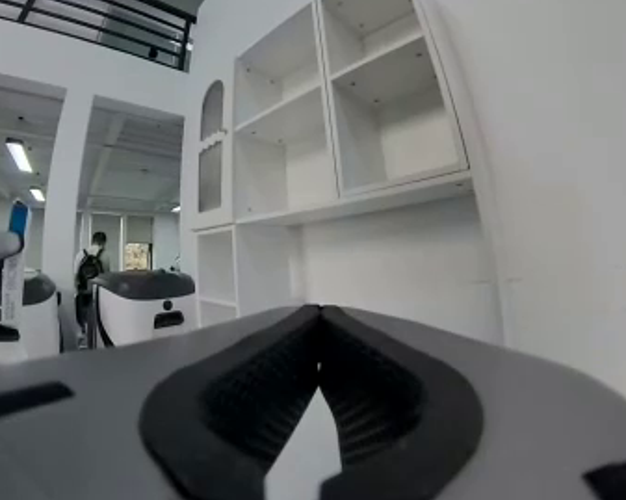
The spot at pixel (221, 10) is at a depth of 1.7 meters.
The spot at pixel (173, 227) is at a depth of 7.4 meters.
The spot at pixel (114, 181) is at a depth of 4.1 meters.
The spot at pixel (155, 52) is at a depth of 2.1 meters.
